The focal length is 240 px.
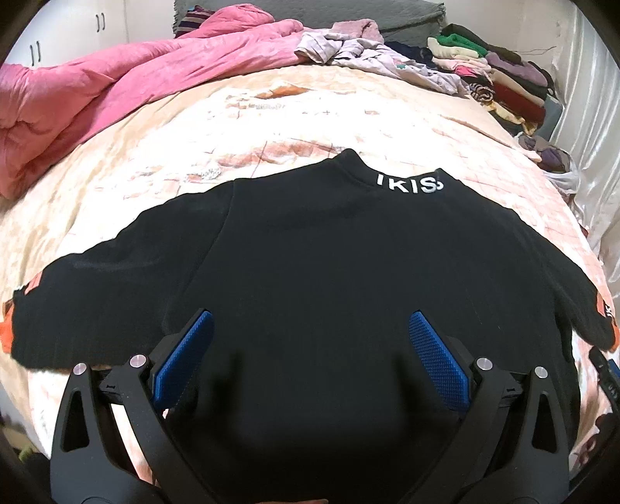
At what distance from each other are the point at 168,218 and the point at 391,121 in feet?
1.26

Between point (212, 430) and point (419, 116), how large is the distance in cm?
60.0

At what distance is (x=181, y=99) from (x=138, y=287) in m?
0.56

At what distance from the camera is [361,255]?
185mm

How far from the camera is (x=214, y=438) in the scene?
3.93 inches

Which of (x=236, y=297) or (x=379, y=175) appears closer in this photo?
(x=236, y=297)

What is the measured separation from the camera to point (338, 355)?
0.464 ft

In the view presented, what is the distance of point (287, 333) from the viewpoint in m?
0.15

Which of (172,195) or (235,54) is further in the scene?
(235,54)

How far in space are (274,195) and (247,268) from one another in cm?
7.9

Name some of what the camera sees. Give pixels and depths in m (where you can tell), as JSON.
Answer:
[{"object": "peach patterned bedspread", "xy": [271, 128], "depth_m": 0.326}, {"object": "pink quilt", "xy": [97, 93]}, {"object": "black sweater", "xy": [329, 264], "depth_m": 0.180}]

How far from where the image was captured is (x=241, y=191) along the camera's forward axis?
0.22m

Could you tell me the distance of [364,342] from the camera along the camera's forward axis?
0.15m

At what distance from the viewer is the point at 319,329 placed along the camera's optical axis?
0.15 metres

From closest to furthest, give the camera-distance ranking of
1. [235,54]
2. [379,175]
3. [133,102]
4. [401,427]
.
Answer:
1. [401,427]
2. [379,175]
3. [133,102]
4. [235,54]

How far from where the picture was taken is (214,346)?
0.440ft

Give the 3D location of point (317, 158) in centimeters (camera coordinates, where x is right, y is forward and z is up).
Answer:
(1.0, 27.7, 10.8)

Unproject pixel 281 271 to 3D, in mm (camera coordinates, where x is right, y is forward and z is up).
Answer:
(-20, 173, -18)
